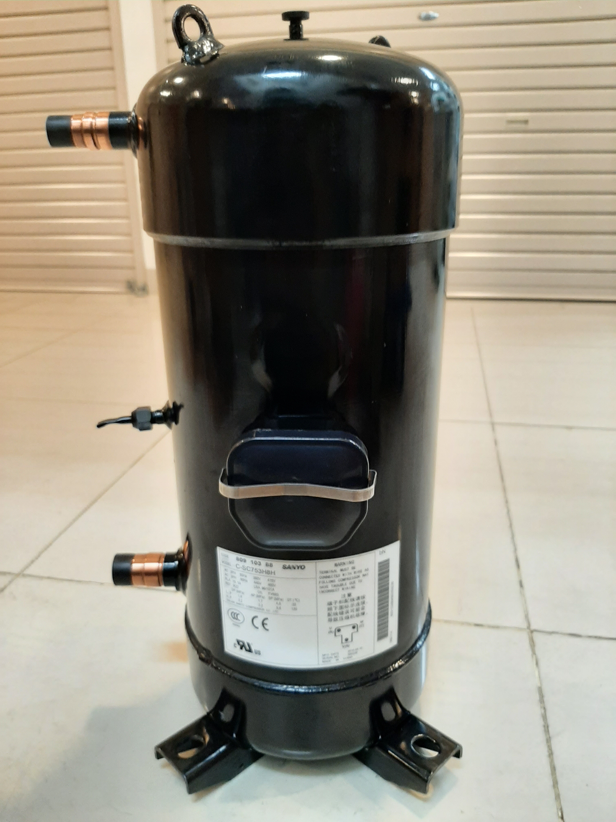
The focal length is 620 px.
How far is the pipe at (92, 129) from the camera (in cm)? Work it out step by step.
Edges: (45, 131), (140, 131)
Physical span ~ 6.7 cm
Span in pixels = 140 - 45 = 95 px
Depth = focal length * physical span / span in pixels = 620 * 6.7 / 95 = 43.7 cm
